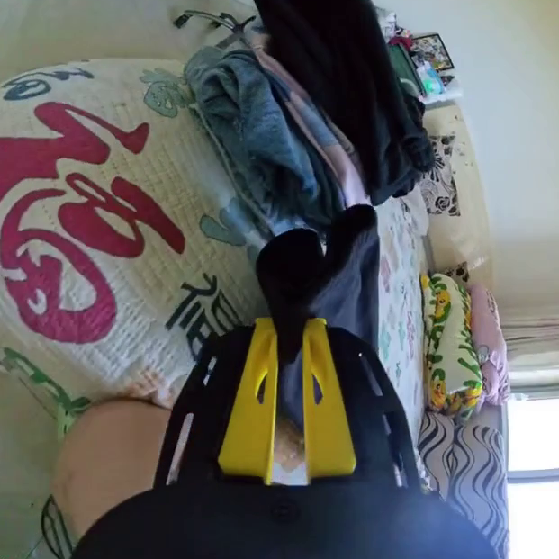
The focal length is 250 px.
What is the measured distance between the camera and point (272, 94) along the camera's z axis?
197mm

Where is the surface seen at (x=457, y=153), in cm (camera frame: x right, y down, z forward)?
(124.3, -94.4, 142.2)

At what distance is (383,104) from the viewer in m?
0.17

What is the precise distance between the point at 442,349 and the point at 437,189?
3.415 ft

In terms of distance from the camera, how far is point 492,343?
108.6cm

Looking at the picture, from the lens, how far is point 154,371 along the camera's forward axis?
16.6 centimetres

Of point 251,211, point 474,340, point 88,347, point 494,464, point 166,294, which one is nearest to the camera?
point 88,347

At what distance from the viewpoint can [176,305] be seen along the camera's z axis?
0.20 metres

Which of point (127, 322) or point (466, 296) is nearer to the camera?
point (127, 322)

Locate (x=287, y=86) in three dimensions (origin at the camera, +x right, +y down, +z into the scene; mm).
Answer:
(5, -164, 182)

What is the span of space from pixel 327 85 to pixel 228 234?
0.570 ft

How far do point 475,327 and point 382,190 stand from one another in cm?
152.8

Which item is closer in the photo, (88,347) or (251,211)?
(88,347)

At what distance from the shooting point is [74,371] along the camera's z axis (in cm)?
12.8

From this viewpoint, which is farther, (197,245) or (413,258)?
(413,258)

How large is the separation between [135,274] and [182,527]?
0.17 meters

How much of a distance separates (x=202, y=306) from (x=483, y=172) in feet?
7.00

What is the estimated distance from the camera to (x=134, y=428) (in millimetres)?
144

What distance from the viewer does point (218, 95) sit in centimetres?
20.6

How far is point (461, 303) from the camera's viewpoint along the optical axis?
130.5 centimetres

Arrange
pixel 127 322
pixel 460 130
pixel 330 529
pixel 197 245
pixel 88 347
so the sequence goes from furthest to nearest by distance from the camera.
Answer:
pixel 460 130, pixel 197 245, pixel 127 322, pixel 88 347, pixel 330 529

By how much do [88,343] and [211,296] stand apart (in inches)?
4.70

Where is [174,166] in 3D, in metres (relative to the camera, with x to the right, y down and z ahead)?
(-0.099, -0.108, 0.218)
